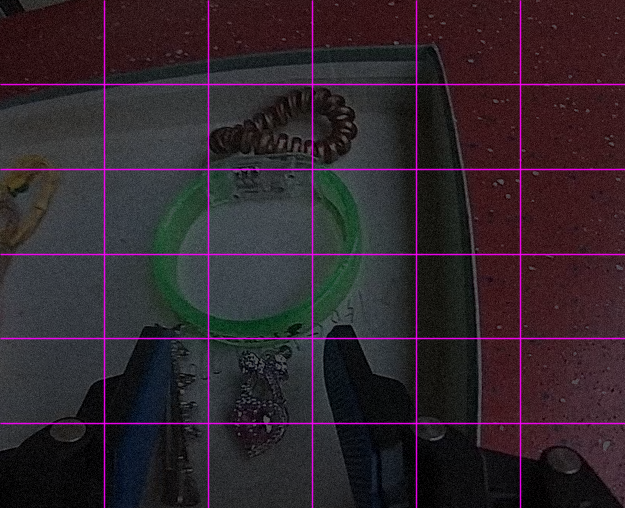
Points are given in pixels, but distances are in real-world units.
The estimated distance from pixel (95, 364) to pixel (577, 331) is 172 millimetres.
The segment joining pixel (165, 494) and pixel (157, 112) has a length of 170 millimetres.
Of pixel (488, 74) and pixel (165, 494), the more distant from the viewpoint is pixel (488, 74).
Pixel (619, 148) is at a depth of 175 millimetres.
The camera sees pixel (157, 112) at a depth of 213 millimetres.
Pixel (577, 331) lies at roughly 143 millimetres from the camera.
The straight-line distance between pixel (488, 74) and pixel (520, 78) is 17 millimetres.
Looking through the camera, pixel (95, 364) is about 159 millimetres away.
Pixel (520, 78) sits 204 millimetres from the camera.
